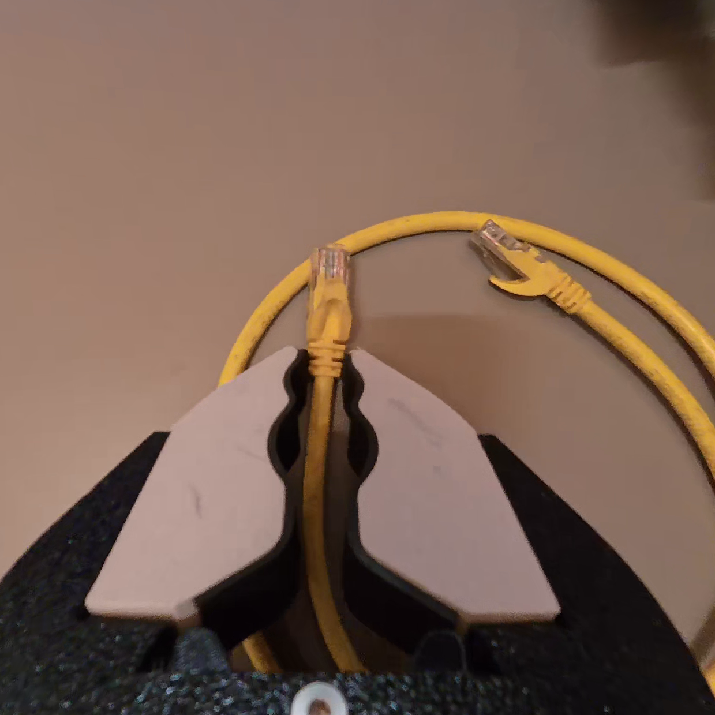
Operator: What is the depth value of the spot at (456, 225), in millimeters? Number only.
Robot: 158
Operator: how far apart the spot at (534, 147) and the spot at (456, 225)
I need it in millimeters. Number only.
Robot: 43
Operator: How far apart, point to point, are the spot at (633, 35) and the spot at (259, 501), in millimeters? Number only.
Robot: 214
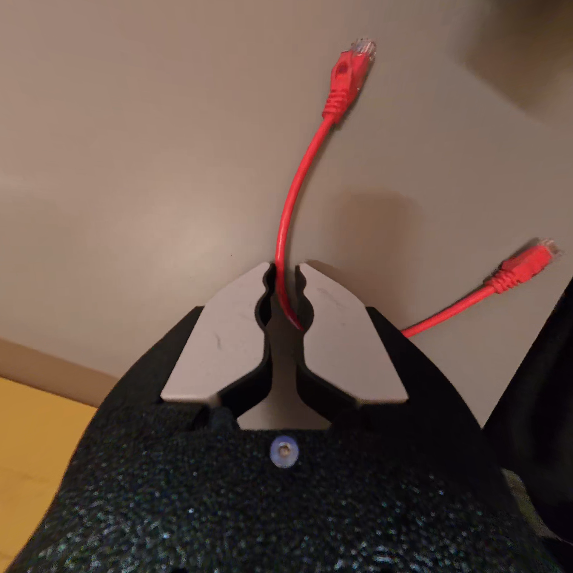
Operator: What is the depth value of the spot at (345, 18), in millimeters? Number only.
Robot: 124
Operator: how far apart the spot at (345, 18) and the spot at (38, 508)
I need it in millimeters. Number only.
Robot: 289
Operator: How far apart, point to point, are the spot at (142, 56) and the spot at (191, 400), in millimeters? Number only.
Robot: 168
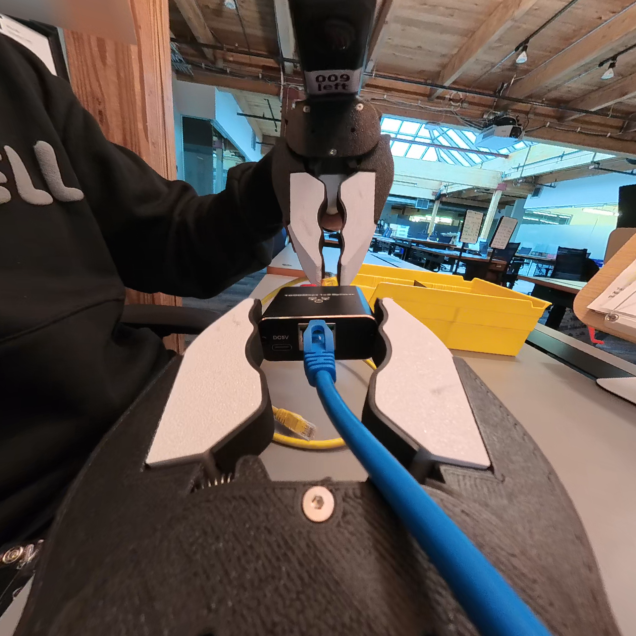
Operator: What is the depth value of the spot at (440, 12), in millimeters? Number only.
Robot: 3210
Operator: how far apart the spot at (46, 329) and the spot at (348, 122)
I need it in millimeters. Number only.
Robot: 284
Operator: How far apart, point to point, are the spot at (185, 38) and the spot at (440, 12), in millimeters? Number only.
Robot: 3532
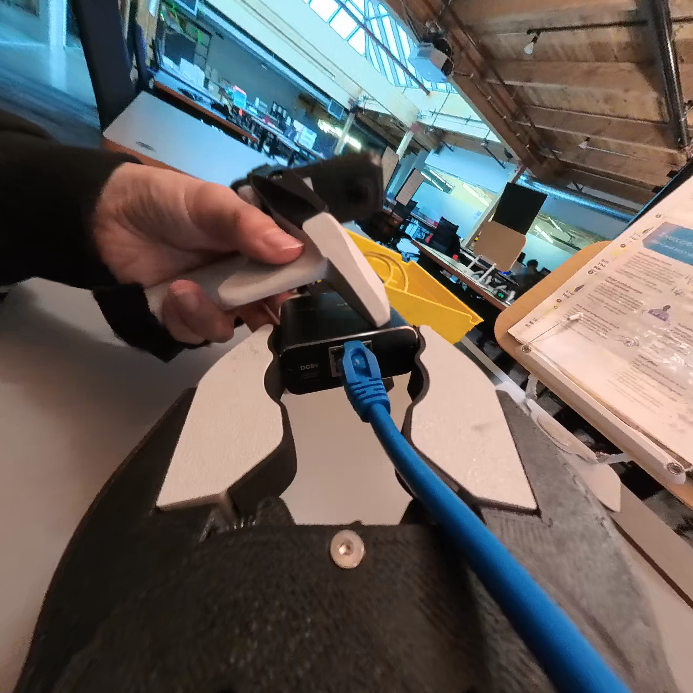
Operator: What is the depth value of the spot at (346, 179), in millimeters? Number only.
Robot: 205
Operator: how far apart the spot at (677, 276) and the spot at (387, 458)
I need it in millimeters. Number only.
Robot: 468
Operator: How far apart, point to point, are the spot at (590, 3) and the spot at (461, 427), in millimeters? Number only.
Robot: 4898
